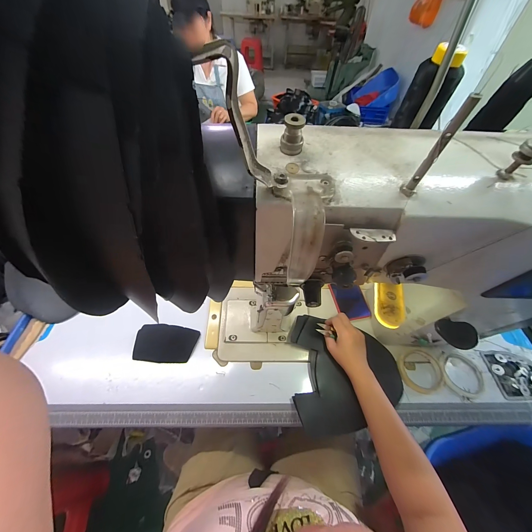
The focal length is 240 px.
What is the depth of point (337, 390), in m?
0.49
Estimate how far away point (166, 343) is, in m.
0.53
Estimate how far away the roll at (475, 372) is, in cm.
51.9
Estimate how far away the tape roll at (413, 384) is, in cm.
51.8
